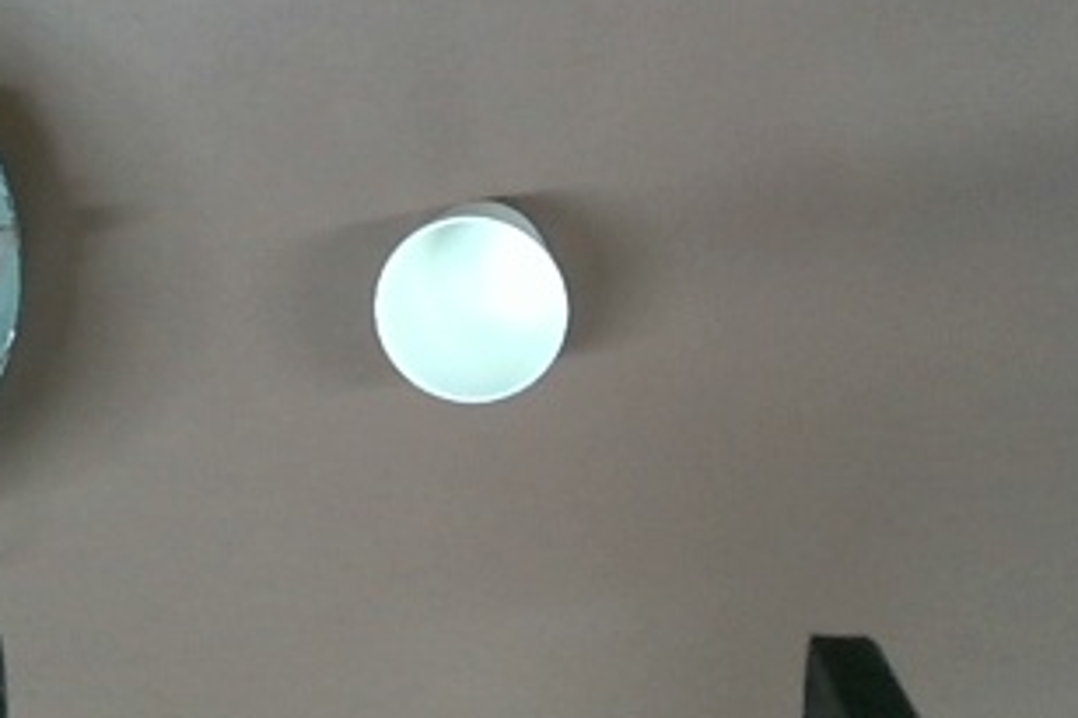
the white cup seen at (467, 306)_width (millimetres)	76
